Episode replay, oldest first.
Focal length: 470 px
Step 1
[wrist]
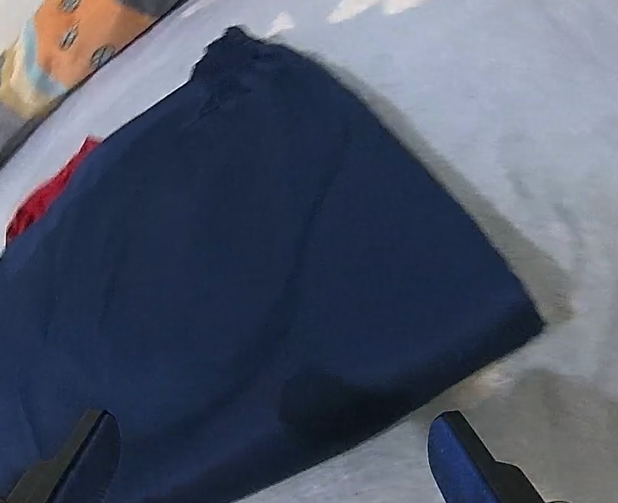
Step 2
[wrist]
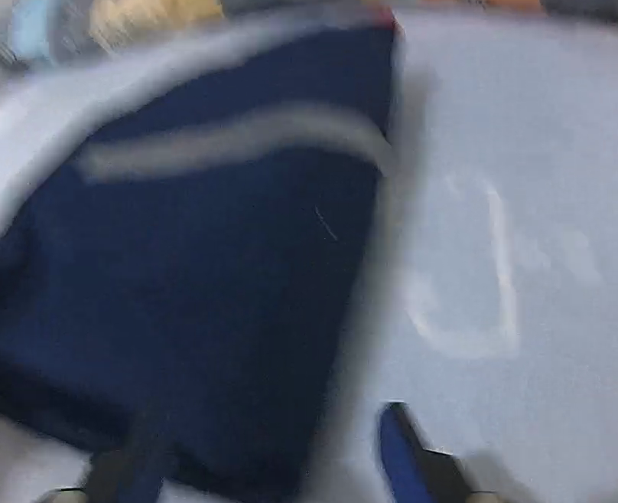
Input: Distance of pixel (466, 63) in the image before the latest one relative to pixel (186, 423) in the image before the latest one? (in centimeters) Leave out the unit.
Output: 22.5
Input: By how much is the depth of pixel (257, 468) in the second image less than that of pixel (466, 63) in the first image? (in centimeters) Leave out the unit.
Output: 8.3
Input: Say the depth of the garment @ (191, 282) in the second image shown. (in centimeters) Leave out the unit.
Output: 19.9
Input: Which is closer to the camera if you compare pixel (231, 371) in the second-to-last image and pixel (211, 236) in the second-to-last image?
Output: pixel (231, 371) in the second-to-last image
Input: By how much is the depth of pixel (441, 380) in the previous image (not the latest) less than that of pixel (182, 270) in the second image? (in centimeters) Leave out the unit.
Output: 6.4
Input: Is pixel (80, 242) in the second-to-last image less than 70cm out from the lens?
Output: Yes.
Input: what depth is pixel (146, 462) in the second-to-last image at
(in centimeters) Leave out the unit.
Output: 17.8
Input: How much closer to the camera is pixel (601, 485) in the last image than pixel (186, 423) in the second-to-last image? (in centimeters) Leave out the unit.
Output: 4.7
